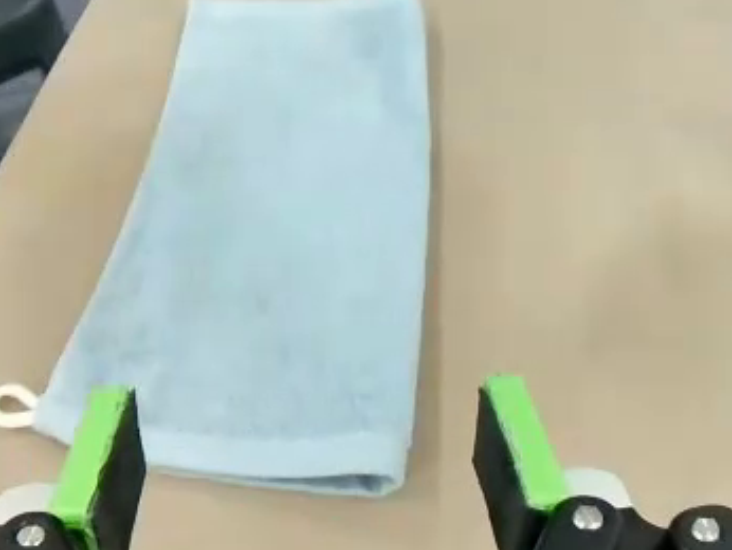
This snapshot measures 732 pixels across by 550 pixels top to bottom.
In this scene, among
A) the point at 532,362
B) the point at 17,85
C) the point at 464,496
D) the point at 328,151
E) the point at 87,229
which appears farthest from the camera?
the point at 17,85

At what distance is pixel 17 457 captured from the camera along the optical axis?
13.18 inches

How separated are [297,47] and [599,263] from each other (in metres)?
0.255

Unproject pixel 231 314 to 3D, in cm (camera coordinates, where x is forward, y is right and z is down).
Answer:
(39.0, -6.8, 2.1)

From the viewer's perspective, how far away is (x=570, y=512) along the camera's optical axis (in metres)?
0.105

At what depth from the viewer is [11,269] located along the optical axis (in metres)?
0.398

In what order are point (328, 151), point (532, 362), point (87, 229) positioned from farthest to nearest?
point (328, 151) → point (87, 229) → point (532, 362)

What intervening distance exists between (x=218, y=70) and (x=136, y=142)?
8.2 cm

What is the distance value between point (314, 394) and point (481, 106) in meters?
0.231

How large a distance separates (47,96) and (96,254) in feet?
0.494

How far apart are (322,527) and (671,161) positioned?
0.317 m

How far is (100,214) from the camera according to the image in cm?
42.4

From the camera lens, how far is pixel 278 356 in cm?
37.6

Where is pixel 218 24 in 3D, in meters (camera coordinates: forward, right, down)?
(0.532, -0.106, -0.182)

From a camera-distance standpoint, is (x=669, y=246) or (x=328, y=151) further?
(x=328, y=151)

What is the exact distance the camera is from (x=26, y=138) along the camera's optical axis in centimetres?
46.1

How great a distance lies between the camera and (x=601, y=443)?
0.355m

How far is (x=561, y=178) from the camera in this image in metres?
0.456

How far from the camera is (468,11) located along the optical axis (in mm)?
554

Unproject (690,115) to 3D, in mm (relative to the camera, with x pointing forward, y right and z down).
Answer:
(496, 228, -107)

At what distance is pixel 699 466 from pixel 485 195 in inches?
7.70

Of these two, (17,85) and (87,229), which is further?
(17,85)

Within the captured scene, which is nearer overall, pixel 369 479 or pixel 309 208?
pixel 369 479
